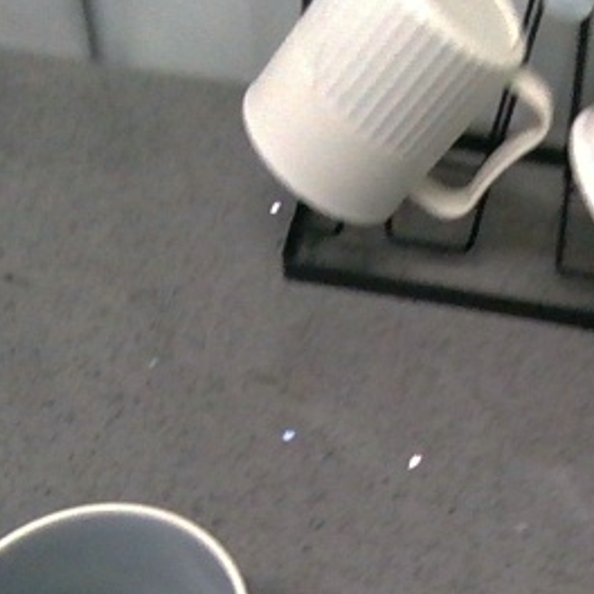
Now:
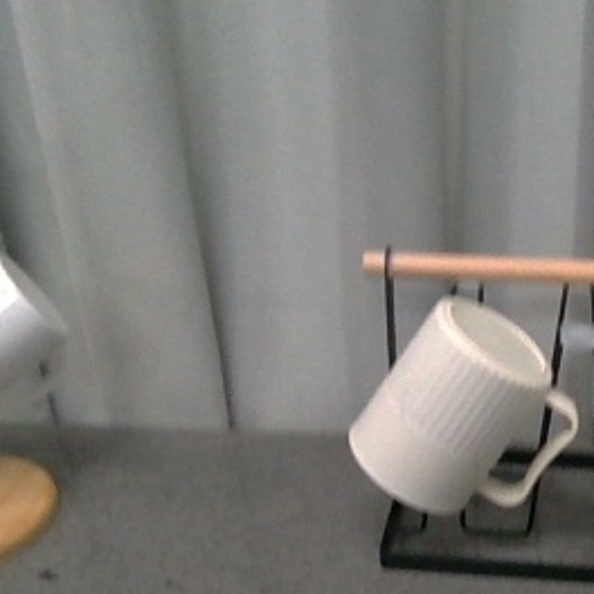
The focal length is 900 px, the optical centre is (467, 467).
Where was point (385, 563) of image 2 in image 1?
[289, 273]
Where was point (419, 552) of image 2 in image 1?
[332, 262]
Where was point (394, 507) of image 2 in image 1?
[302, 207]
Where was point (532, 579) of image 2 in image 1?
[467, 308]
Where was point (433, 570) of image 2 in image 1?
[347, 286]
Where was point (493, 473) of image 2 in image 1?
[433, 173]
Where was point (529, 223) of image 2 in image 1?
out of view
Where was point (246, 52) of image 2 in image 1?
out of view
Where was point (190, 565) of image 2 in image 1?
[37, 253]
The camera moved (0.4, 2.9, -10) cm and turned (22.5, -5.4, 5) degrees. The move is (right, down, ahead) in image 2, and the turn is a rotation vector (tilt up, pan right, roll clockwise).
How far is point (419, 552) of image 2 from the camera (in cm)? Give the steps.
In image 1: (332, 262)
Lens distortion: small
Without the rotation = (332, 262) rotated by (-22.5, 5.4, -5) degrees = (418, 629)
Shift in y = 629 − 552 = 77 px
Pixels from centre = 629 − 467 = 162 px
Depth = (focal length × move down − pixels from centre × move ahead) ÷ shift = (900 × 2.9 − 162 × (-10)) ÷ 77 = (2610 − (-1620)) ÷ 77 = 4230 ÷ 77 = 54.9 cm
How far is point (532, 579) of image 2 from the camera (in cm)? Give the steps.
In image 1: (467, 308)
Lens distortion: small
Without the rotation = (467, 308) rotated by (-22.5, 5.4, -5) degrees = (555, 663)
Shift in y = 663 − 579 = 84 px
Pixels from centre = 663 − 467 = 196 px
Depth = (focal length × move down − pixels from centre × move ahead) ÷ shift = (900 × 2.9 − 196 × (-10)) ÷ 84 = (2610 − (-1960)) ÷ 84 = 4570 ÷ 84 = 54.4 cm
